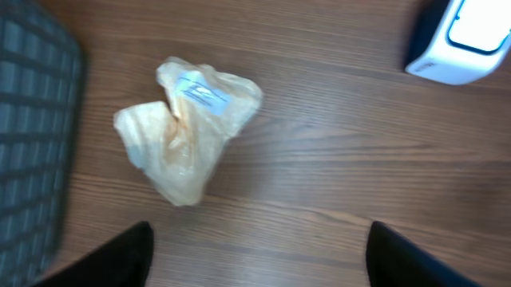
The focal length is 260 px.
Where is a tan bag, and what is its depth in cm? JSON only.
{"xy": [176, 142], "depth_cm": 31.3}
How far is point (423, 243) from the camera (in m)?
0.389
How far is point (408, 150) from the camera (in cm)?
38.5
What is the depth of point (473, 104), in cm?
38.6
